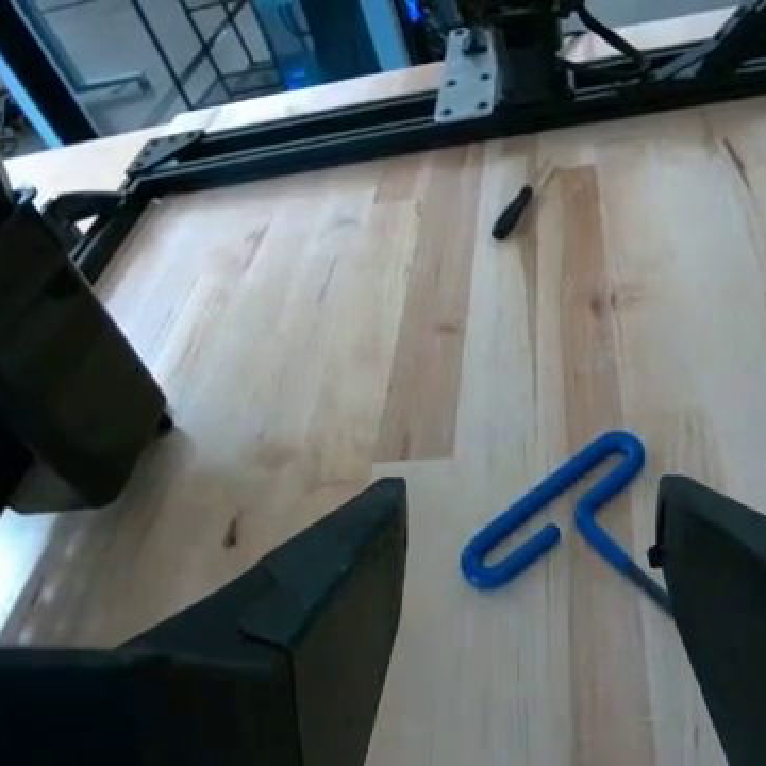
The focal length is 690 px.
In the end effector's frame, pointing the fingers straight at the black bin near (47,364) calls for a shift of 0.203 metres to the left and 0.038 metres down.
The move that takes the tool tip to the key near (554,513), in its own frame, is 0.024 metres to the right, 0.109 metres down and 0.186 metres forward.
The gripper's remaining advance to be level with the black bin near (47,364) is 0.192 metres.
